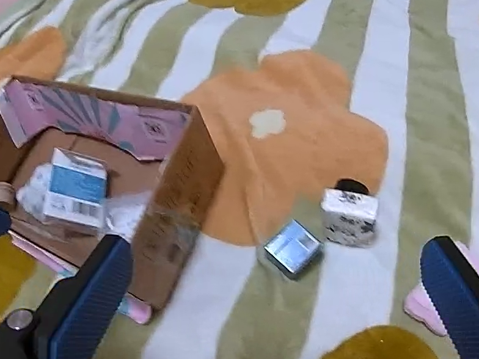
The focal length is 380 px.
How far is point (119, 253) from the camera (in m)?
0.10
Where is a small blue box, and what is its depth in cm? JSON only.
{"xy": [293, 248], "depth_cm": 31.0}
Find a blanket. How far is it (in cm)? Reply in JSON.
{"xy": [457, 101], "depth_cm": 39.4}
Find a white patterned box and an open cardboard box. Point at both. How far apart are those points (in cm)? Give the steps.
White patterned box: pixel (350, 217), depth ~ 29.7 cm
Open cardboard box: pixel (182, 186), depth ~ 31.5 cm
Gap across the image ~ 14.2 cm
Depth gap = 31.5 - 29.7 = 1.8 cm
Straight-line distance = sqrt(gap across the image**2 + depth gap**2) = sqrt(14.2**2 + 1.8**2) = 14.3 cm
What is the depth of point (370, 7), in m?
0.60
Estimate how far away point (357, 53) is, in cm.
52.1
